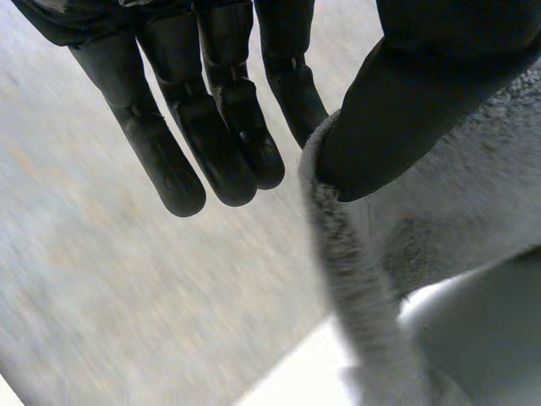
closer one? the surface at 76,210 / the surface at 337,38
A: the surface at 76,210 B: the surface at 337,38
A: the surface at 76,210
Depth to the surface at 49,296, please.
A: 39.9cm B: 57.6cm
B: 57.6cm
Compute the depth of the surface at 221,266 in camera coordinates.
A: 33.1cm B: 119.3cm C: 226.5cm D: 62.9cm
D: 62.9cm
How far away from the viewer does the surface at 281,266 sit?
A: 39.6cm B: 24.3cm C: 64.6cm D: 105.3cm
C: 64.6cm
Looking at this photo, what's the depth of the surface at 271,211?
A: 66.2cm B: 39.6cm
A: 66.2cm
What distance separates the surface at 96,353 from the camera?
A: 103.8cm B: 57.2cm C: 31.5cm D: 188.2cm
B: 57.2cm
